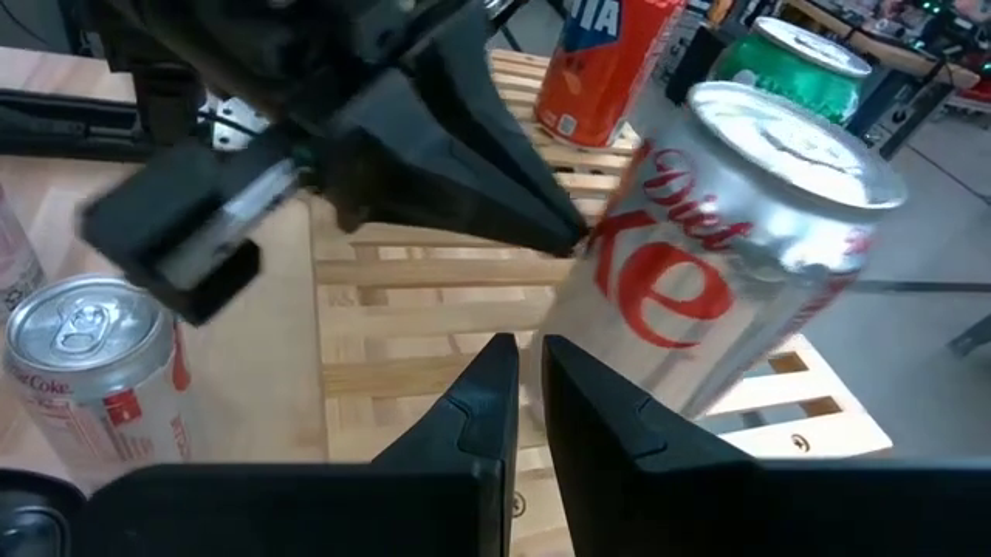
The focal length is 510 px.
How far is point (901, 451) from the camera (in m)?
1.677
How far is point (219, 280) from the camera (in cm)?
15.6
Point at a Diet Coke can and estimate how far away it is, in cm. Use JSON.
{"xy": [754, 195], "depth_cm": 11.0}
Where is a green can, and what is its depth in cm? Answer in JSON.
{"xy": [782, 59], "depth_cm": 21.2}
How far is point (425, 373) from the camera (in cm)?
19.3
